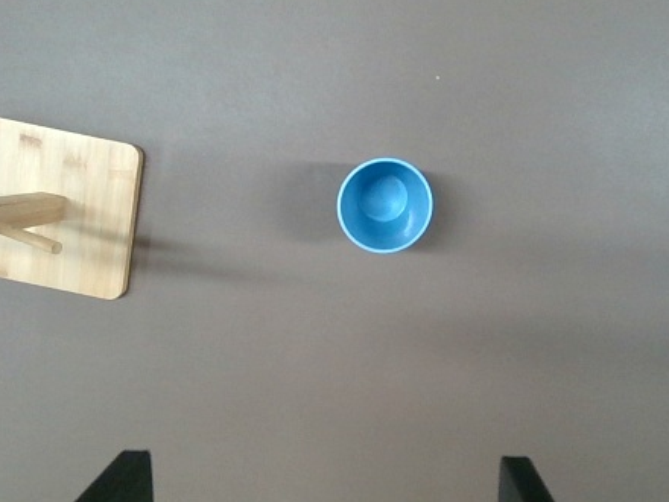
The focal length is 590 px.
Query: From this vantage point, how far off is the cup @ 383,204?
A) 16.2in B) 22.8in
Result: B
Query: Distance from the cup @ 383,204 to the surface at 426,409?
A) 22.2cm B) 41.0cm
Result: A
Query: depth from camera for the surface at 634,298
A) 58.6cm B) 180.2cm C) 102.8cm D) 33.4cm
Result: A
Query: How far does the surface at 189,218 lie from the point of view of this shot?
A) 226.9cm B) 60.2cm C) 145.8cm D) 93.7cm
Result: B
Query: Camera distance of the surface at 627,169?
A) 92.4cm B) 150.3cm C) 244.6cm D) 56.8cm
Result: D
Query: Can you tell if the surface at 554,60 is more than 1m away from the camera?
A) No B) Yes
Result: A
